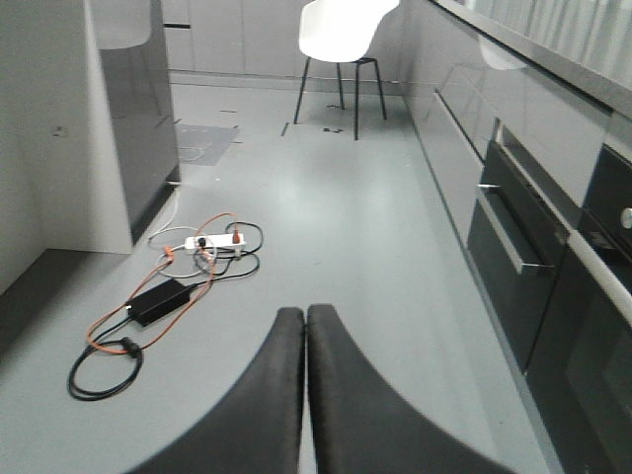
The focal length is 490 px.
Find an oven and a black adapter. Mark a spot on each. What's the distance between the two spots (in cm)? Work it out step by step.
Oven: at (580, 367), depth ≈ 91.4 cm
Black adapter: at (148, 306), depth ≈ 145.2 cm
Gap across the image ≈ 97.4 cm
Depth gap = 145.2 - 91.4 = 53.8 cm
Straight-line distance = √(gap across the image² + depth gap²) = √(97.4² + 53.8²) = 111.3 cm
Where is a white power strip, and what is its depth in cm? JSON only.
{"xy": [222, 241], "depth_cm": 181.7}
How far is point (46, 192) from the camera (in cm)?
168.4
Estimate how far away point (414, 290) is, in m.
1.638
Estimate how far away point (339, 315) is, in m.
1.511
